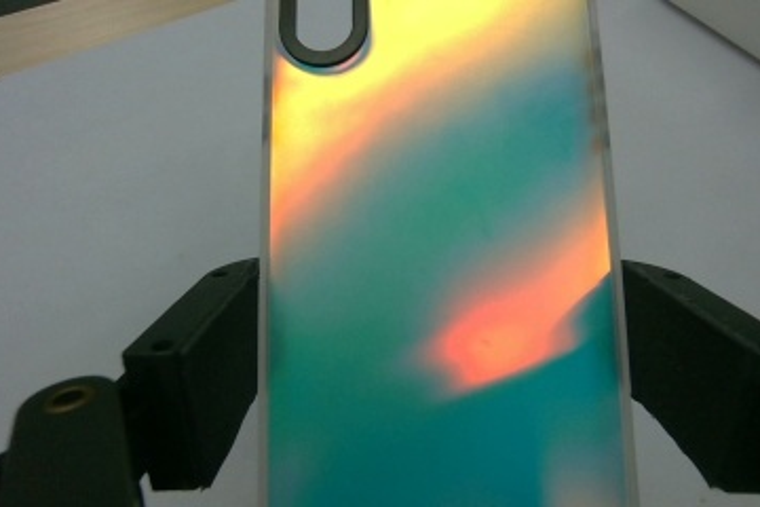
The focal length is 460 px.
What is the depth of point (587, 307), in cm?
8.0
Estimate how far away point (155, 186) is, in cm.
21.7
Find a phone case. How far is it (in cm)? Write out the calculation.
Position in the image: (442, 398)
Opposite edges: (264, 253), (615, 253)
Size in the image = 615 - 264 = 351 px
Physical size ~ 6.3 cm
Distance = focal length * physical size / size in the image = 460 * 6.3 / 351 = 8.3 cm
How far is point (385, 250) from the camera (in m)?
0.080
